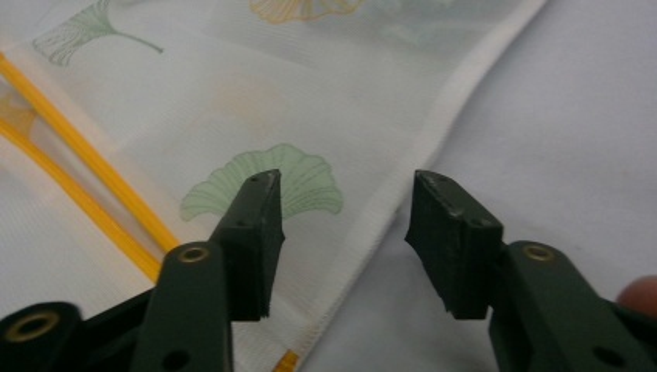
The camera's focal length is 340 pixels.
Question: Taking 210 mm as the threshold, is pixel (601, 68) beyond it from the camera? Reply YES or NO.
Answer: NO

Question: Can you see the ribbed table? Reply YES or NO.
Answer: NO

Question: Do you see a white hem anywhere? Reply YES or NO.
Answer: YES

